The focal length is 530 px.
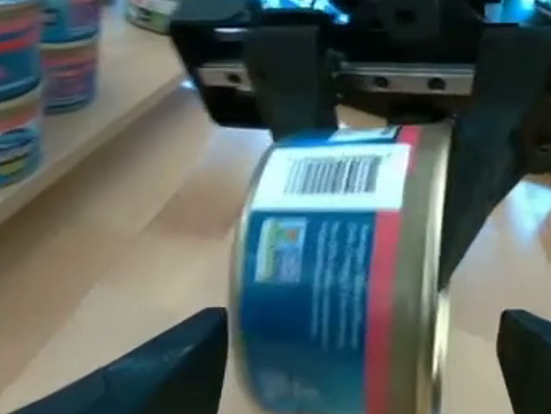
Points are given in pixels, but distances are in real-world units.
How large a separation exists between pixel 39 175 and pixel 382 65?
185 millimetres

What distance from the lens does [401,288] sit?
95 millimetres

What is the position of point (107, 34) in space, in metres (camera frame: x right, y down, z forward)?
(-0.138, -0.142, 0.455)

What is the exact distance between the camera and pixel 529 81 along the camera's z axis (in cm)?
14.4

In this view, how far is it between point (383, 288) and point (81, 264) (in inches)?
9.12

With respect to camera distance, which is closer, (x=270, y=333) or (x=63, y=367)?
(x=270, y=333)

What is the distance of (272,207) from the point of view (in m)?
0.11

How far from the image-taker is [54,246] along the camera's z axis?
29.7 cm

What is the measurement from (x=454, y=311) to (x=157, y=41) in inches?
13.05

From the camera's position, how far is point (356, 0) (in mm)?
183

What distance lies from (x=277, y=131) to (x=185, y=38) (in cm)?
5.5

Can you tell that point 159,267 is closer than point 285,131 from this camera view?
No

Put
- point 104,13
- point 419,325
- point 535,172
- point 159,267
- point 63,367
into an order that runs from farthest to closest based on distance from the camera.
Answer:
point 104,13 > point 159,267 > point 63,367 > point 535,172 > point 419,325

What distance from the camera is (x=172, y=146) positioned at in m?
0.42

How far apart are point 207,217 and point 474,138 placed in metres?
0.23

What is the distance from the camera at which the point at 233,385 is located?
0.24 m

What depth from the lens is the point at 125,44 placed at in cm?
44.3

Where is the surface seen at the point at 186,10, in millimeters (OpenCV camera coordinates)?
(-32, -71, 196)

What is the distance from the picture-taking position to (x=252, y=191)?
0.389 feet

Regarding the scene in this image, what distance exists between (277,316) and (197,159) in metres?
0.31

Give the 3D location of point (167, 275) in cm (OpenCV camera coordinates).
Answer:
(-6.0, 3.9, 29.7)

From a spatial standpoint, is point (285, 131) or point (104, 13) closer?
point (285, 131)

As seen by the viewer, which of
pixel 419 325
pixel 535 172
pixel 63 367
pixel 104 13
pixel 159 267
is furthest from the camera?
pixel 104 13
